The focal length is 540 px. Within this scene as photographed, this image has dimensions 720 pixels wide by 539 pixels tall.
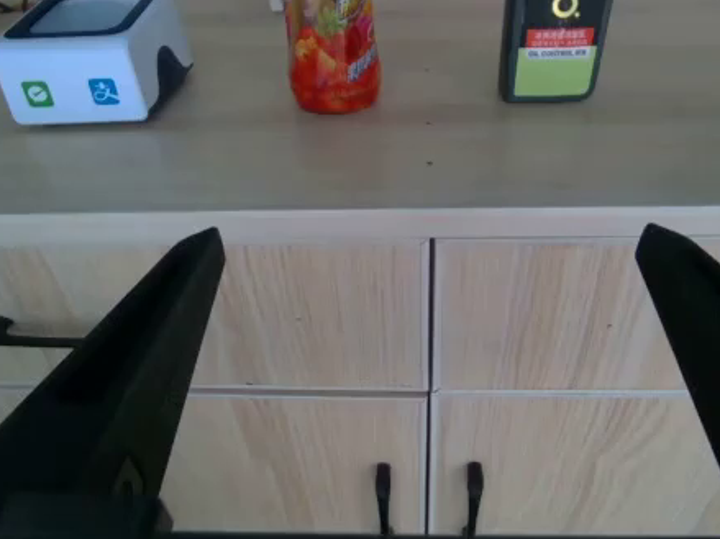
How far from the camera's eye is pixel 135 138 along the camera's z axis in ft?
1.002

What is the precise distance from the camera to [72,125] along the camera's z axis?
1.066 ft

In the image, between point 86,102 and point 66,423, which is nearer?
point 66,423

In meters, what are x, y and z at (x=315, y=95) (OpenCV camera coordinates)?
(-0.025, -0.099, 0.307)

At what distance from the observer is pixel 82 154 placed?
11.57 inches

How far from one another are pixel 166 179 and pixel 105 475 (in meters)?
0.216

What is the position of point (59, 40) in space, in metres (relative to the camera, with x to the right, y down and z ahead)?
(-0.161, -0.124, 0.296)

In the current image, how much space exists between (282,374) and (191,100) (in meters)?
0.180

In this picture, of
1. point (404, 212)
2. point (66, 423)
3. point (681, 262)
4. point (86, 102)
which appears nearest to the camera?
point (66, 423)

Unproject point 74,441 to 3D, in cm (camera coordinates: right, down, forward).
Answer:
(-3.8, 2.3, 7.4)

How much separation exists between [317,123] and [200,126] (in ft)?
0.221

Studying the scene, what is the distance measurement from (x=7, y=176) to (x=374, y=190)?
190 mm

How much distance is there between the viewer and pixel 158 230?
249mm

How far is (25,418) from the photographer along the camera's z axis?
7.7 centimetres

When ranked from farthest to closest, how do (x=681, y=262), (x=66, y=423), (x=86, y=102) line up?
1. (x=86, y=102)
2. (x=681, y=262)
3. (x=66, y=423)

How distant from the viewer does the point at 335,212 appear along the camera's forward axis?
241mm

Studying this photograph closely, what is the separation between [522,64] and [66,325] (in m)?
0.282

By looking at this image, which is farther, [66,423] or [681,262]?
[681,262]

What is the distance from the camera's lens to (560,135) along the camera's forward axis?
27.6 cm

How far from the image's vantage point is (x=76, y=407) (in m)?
0.079

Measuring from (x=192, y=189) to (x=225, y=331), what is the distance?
76 millimetres

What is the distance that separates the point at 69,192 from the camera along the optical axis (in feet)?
0.877
